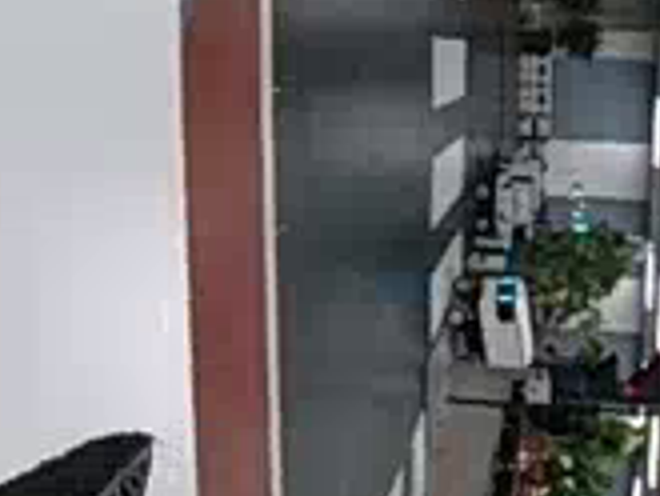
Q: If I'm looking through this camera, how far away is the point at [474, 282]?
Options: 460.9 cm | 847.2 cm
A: 847.2 cm
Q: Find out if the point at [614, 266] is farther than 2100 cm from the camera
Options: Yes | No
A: No
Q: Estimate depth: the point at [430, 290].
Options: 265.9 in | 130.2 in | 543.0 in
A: 265.9 in
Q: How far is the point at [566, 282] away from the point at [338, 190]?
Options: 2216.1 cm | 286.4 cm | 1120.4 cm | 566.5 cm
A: 566.5 cm
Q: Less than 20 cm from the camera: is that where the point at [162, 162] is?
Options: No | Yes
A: No
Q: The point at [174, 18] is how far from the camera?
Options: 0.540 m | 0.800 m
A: 0.540 m
